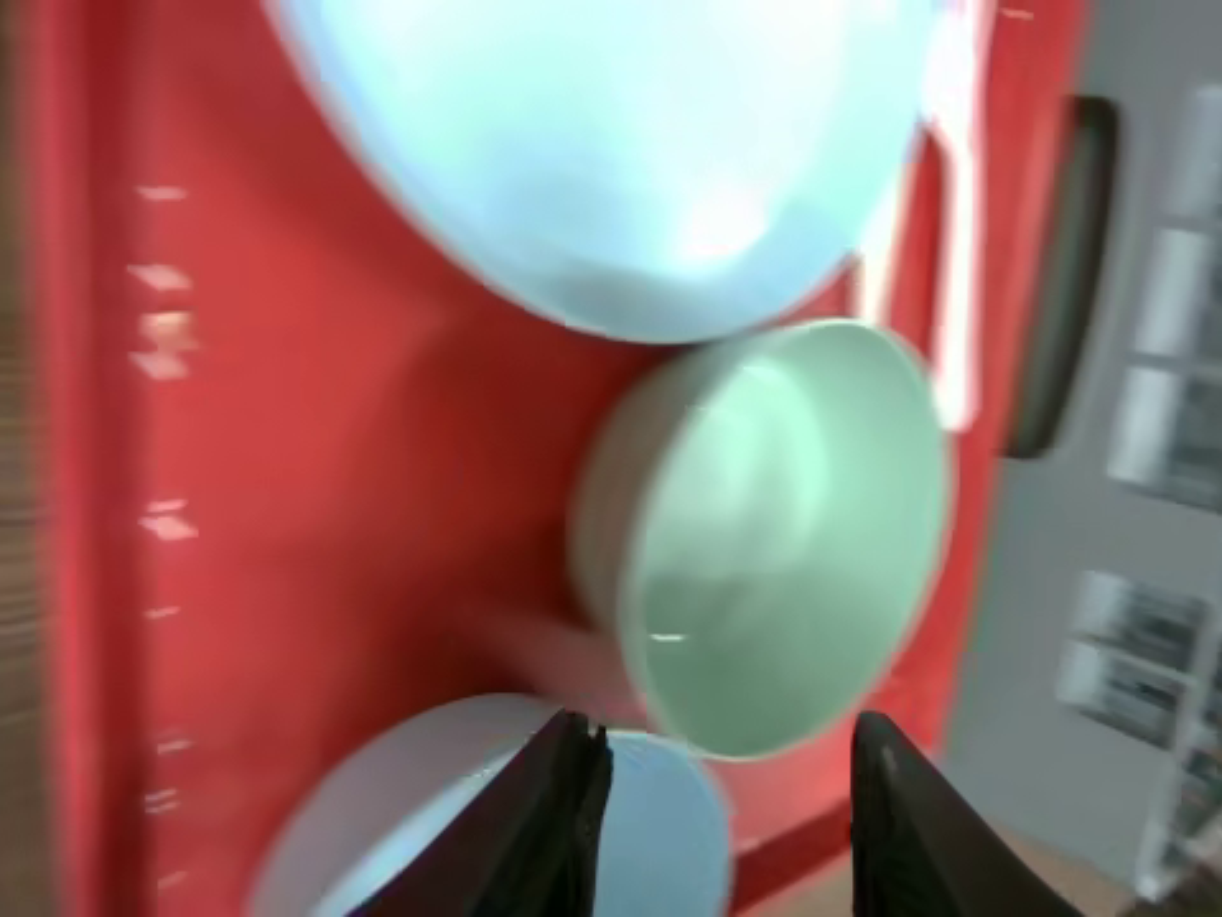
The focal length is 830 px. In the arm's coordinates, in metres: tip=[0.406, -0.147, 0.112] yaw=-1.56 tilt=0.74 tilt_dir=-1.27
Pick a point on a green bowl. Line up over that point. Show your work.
Green bowl: pixel (780, 538)
Going straight down, the gripper lands at: (371, 505)
Error right in the image ≈ 0.120 m
Error up in the image ≈ -0.034 m
Image right, in the arm's axes = (cos(yaw), sin(yaw)) = (cos(-1.56), sin(-1.56)) = (0.011, -1.000)
Image up, in the arm's axes = (-sin(yaw), cos(yaw)) = (1.000, 0.011)
Move = error right × image right + error up × image up = 0.120 × (0.011, -1.000) + (-0.034) × (1.000, 0.011) = (-0.033, -0.120) m
Goal = tip + move = (0.406, -0.147) + (-0.033, -0.120) = (0.373, -0.267) m
Distance to move = √((-0.033)² + (-0.120)²) = 0.124 m
Lined up already (within 0.02 m)? 0.124 ≥ 0.02, so no
